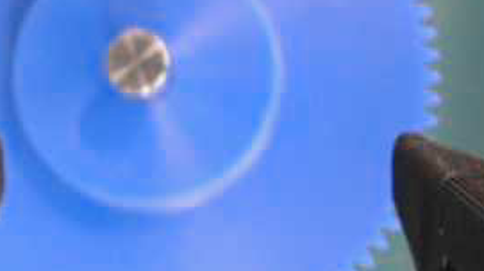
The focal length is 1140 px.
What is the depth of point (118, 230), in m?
0.228
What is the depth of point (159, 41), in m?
0.203
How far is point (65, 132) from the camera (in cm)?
21.9
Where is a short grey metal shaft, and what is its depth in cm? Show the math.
Location: (140, 65)
Edges: (133, 96), (143, 29)
Span in pixels = sqrt((143 - 133)^2 + (96 - 29)^2) = 68 px
Actual span: about 1.2 cm
Distance = focal length * actual span / span in pixels = 1140 * 1.2 / 68 = 20.1 cm
